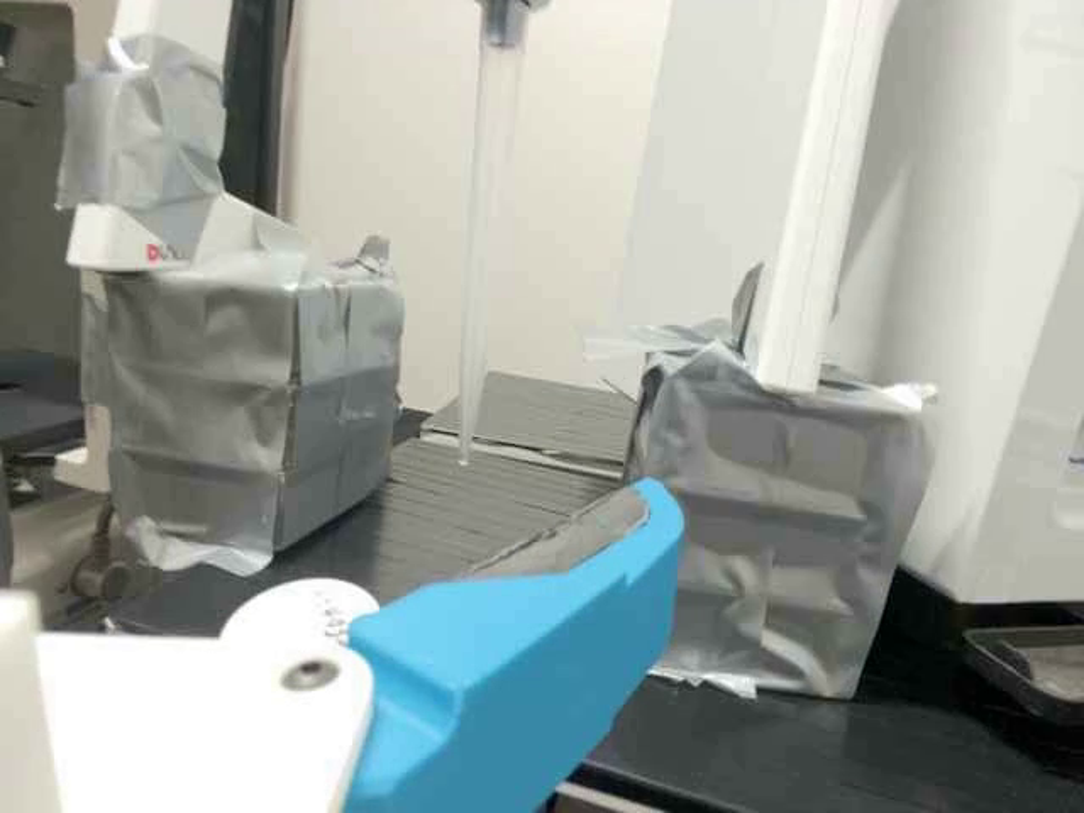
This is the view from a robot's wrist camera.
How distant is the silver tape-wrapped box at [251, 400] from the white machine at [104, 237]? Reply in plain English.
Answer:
Best guess: 8.2 cm.
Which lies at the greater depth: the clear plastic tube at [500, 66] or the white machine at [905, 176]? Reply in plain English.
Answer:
The white machine is more distant.
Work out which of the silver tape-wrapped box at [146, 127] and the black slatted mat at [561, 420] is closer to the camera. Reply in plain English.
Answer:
The silver tape-wrapped box is nearer the lens.
